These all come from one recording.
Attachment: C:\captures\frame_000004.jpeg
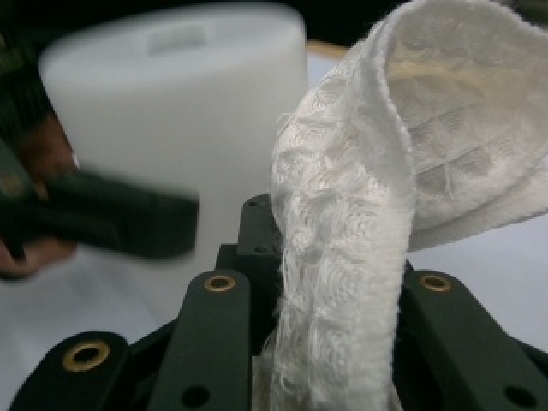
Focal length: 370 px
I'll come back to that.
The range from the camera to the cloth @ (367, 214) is 68 millimeters.
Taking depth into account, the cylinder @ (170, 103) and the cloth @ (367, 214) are 61 millimeters apart.
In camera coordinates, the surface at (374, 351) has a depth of 60 millimeters.
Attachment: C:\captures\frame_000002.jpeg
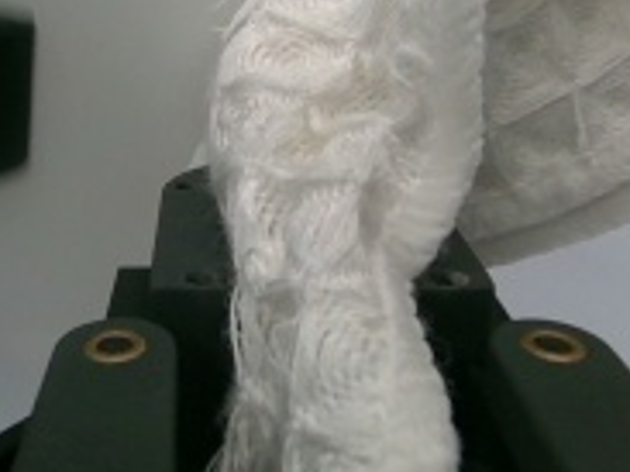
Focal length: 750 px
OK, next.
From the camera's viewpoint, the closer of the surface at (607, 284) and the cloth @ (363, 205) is the cloth @ (363, 205).
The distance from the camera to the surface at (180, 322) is 80 millimeters.
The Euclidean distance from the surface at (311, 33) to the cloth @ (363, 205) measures 23 millimeters.
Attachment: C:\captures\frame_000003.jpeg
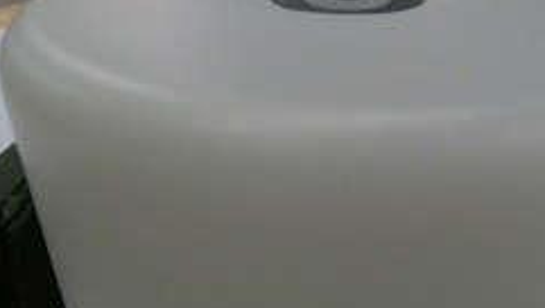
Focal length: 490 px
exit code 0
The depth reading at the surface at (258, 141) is 43 millimeters.
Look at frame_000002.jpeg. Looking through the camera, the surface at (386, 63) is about 82 millimeters away.
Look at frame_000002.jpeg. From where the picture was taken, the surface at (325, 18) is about 87 millimeters away.
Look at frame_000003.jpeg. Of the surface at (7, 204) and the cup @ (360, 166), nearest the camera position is the cup @ (360, 166).
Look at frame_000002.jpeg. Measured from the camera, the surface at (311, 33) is 86 millimeters away.
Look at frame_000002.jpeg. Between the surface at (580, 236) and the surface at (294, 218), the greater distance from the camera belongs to the surface at (580, 236).
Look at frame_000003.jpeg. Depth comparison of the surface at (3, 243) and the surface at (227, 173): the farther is the surface at (3, 243).
